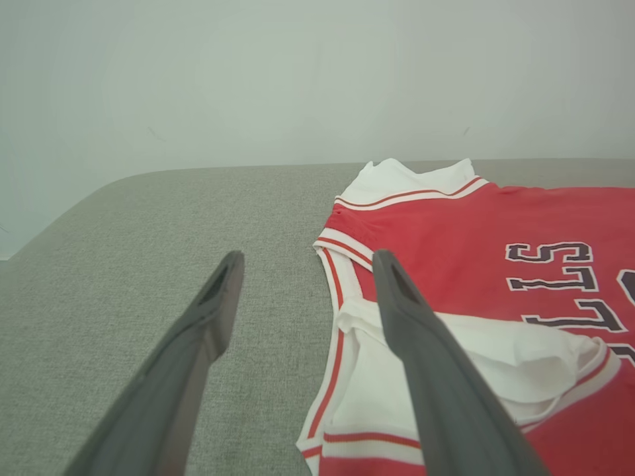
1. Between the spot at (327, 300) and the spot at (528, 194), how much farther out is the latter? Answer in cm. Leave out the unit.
9.2
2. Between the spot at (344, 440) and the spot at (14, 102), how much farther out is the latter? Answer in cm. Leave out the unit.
42.2
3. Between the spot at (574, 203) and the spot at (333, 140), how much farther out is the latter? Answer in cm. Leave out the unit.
30.3
